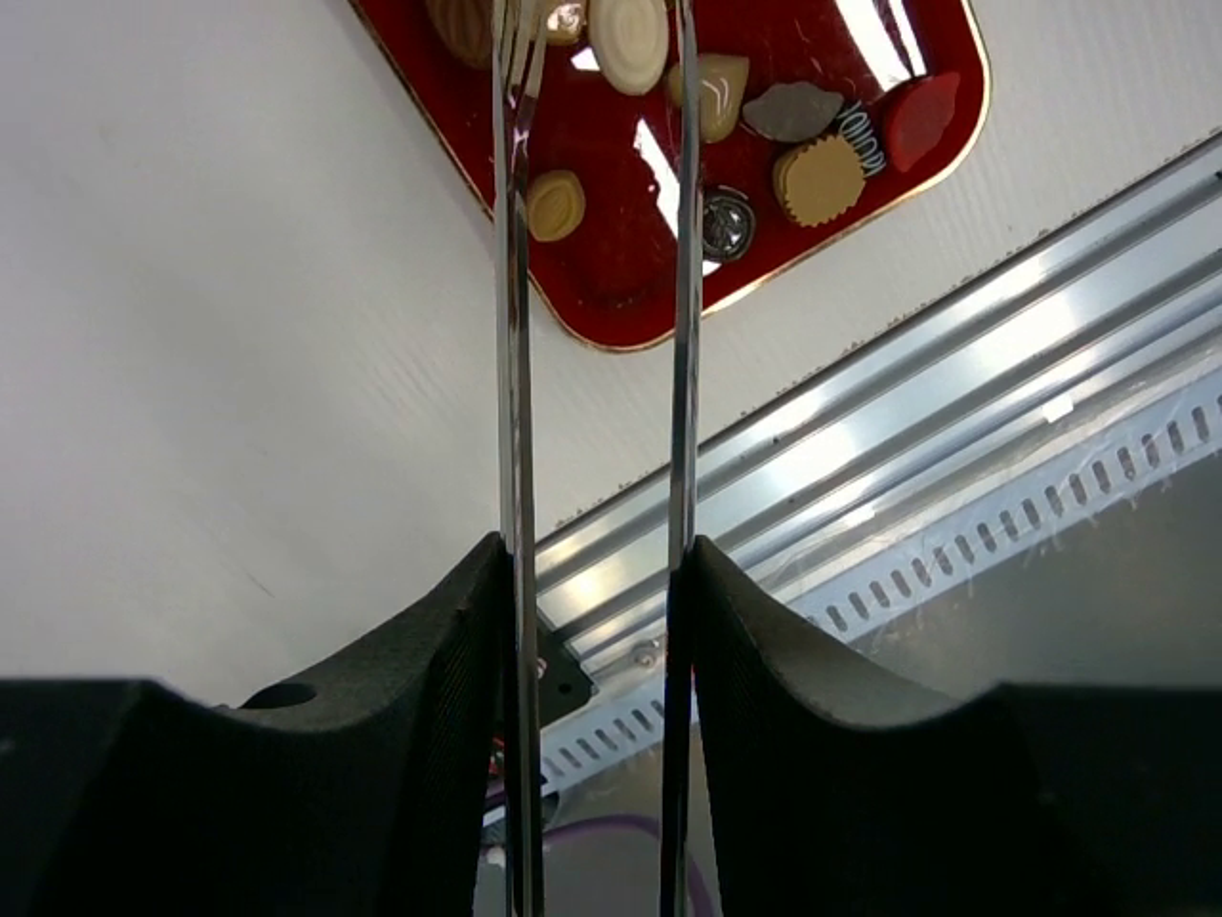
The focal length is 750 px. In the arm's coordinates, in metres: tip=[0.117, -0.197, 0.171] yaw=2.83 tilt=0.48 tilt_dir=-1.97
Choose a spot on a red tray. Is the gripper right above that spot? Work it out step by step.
Red tray: pixel (604, 277)
Spot straight below the gripper: (582, 350)
Gap right in the image ≈ 0.009 m
Gap up in the image ≈ 0.029 m
Image right, in the arm's axes = (cos(yaw), sin(yaw)) = (cos(2.83), sin(2.83)) = (-0.952, 0.307)
Image up, in the arm's axes = (-sin(yaw), cos(yaw)) = (-0.307, -0.952)
Move = gap right · image right + gap up · image up = 0.009 · (-0.952, 0.307) + 0.029 · (-0.307, -0.952) = (-0.017, -0.025) m
New position = tip + move = (0.117, -0.197) + (-0.017, -0.025) = (0.100, -0.222) m
Length of the move = √((-0.017)² + (-0.025)²) = 0.030 m
Lined up (within 0.02 m)? 0.030 ≥ 0.02, so no
